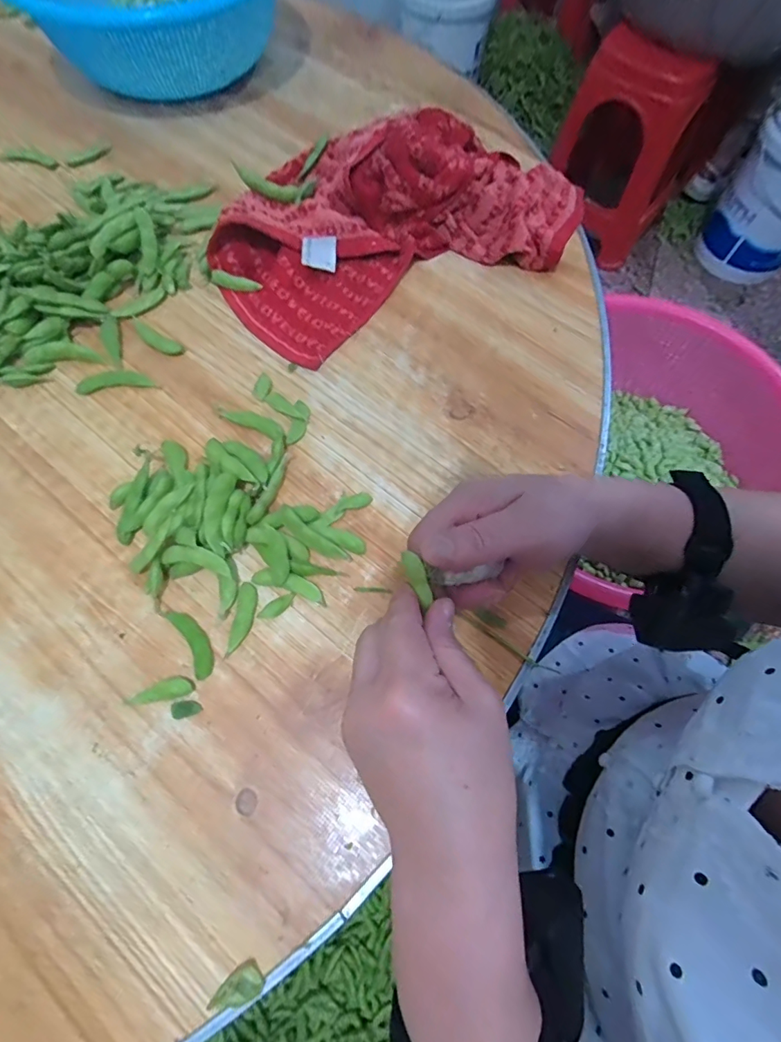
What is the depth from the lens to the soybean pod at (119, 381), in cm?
36.6
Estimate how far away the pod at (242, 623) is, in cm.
30.0
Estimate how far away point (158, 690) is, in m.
0.279
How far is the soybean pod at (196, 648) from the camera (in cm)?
29.5
